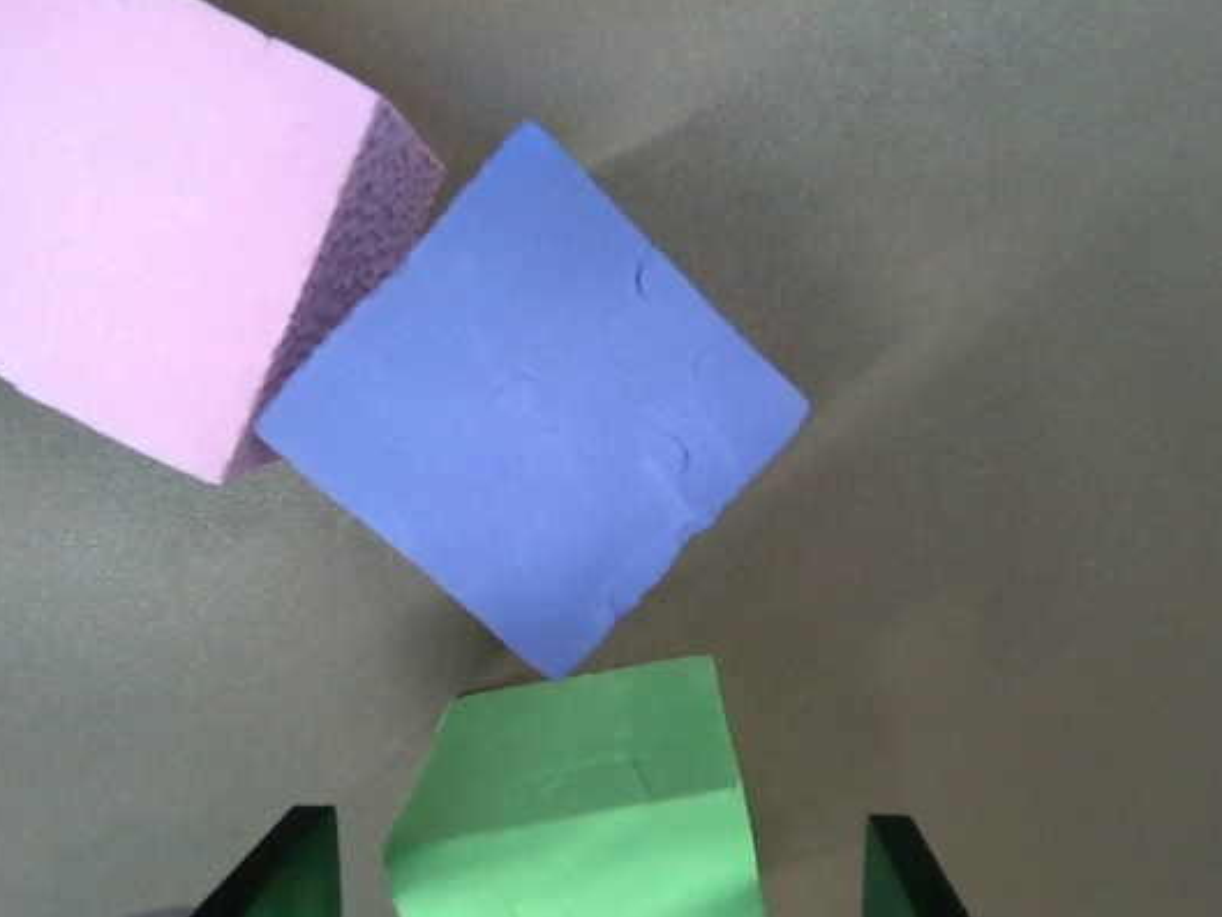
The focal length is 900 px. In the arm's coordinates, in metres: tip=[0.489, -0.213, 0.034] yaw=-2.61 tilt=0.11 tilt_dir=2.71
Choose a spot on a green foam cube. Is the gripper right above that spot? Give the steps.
Green foam cube: at (587, 869)
Where the gripper would land: (602, 859)
Offset right in the image: about -0.001 m
Offset up in the image: about 0.012 m
Image right, in the arm's axes = (cos(yaw), sin(yaw)) = (cos(-2.61), sin(-2.61)) = (-0.862, -0.507)
Image up, in the arm's axes = (-sin(yaw), cos(yaw)) = (0.507, -0.862)
Move = offset right * image right + offset up * image up = -0.001 * (-0.862, -0.507) + 0.012 * (0.507, -0.862) = (0.007, -0.010) m
Target = tip + move = (0.489, -0.213) + (0.007, -0.010) = (0.496, -0.223) m
Length of the move = sqrt(0.007^2 + (-0.010)^2) = 0.012 m
Lined up (within 0.02 m)? 0.012 < 0.02, so yes
